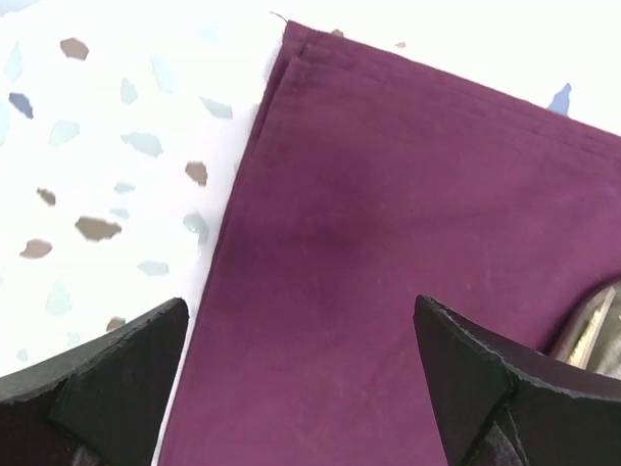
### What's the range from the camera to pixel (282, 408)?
Roughly 8 in

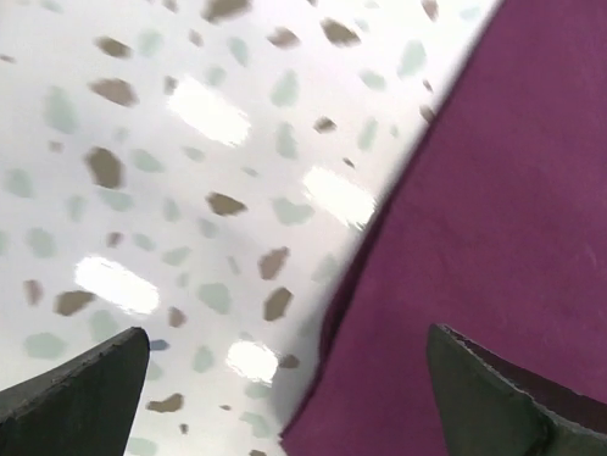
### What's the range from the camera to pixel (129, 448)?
Roughly 10 in

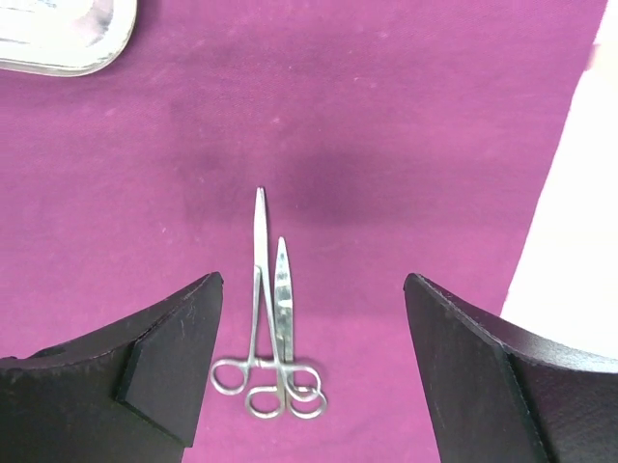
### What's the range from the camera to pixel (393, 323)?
Roughly 9 in

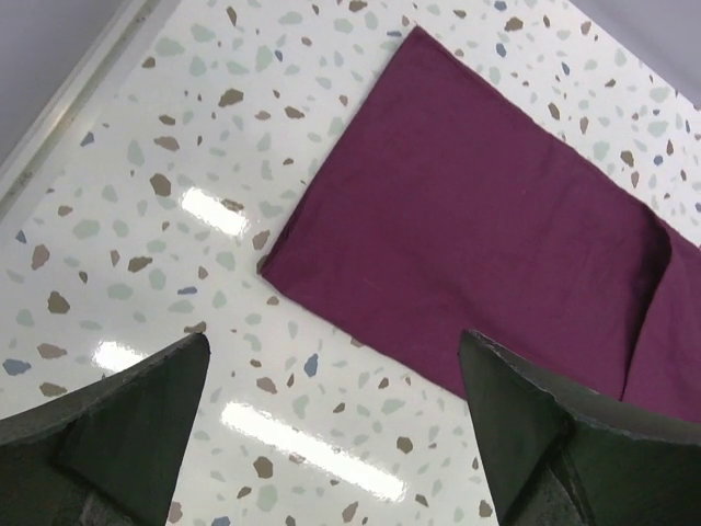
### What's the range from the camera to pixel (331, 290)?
Roughly 16 in

